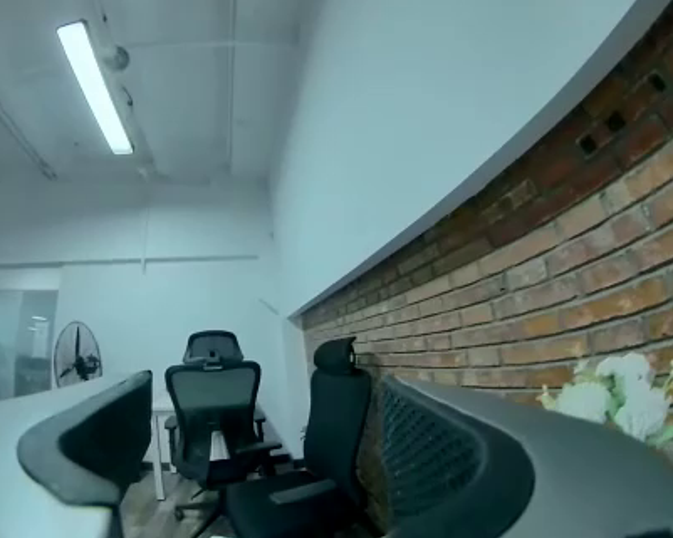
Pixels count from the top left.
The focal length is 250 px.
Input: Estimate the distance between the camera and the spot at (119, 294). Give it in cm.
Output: 195 centimetres from the camera.
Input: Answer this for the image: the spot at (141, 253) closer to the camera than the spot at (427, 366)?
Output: No
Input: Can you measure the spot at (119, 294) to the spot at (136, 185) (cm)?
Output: That's roughly 141 centimetres.
